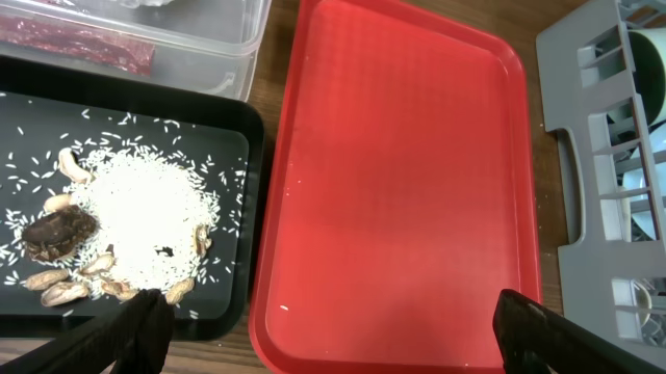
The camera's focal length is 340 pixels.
From the gripper's perspective, how far above or below its aim is the black tray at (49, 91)? [centimeters] -> up: 2.4
Tell me the sideways offset of the black tray relative to the end effector. [centimeters] -> left: 22.7
Along the line the hand is pointing, how far ahead of the fingertips does the black tray lie? [centimeters] Just the number. -> 20.2
